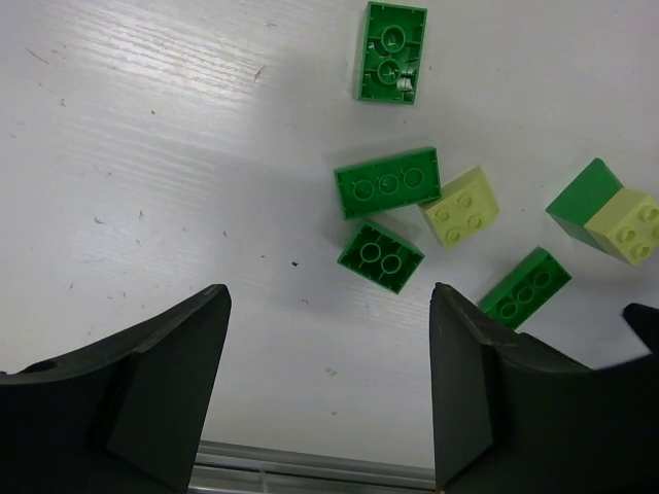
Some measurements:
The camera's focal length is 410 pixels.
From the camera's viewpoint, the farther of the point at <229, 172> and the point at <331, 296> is the point at <331, 296>.
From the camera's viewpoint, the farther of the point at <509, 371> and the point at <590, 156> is the point at <590, 156>.
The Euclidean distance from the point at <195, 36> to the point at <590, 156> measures 26 cm.
